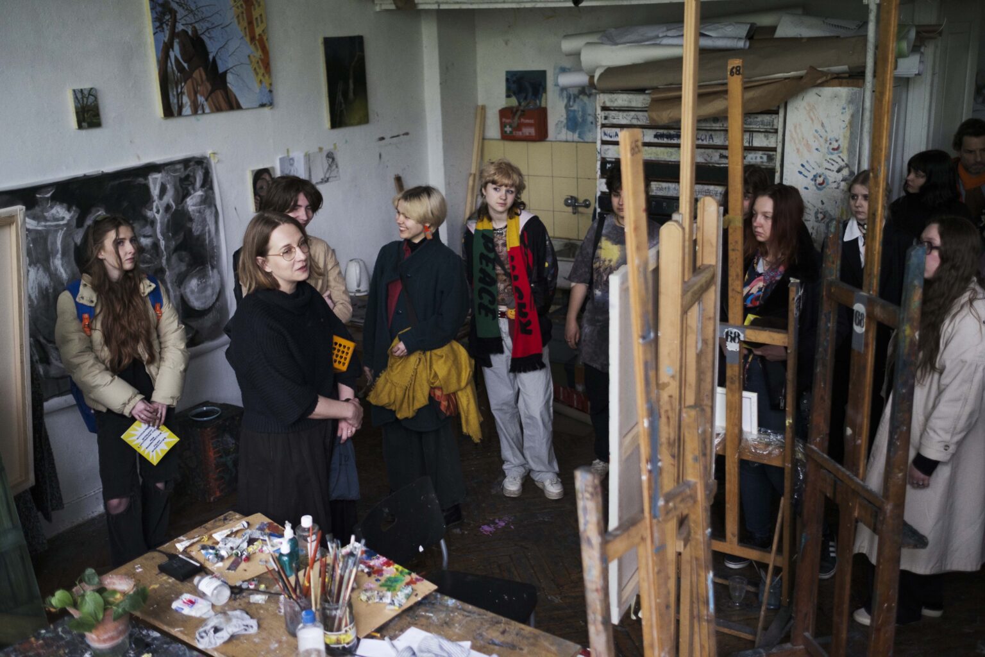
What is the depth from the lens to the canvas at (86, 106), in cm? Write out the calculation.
Opposite edges: (84, 88), (89, 129)
Actual size parallel to the image plane ≈ 19.7 cm
Apparent size = sqrt((89 - 84)^2 + (129 - 88)^2) = 41 px
Focal length ≈ 960 px
Distance = focal length * actual size / apparent size = 960 * 19.7 / 41 = 461.3 cm
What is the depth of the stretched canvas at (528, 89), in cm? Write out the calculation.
Opposite edges: (505, 88), (546, 88)
Actual size parallel to the image plane ≈ 23.8 cm
Apparent size = 546 - 505 = 41 px
Distance = focal length * actual size / apparent size = 960 * 23.8 / 41 = 557.3 cm
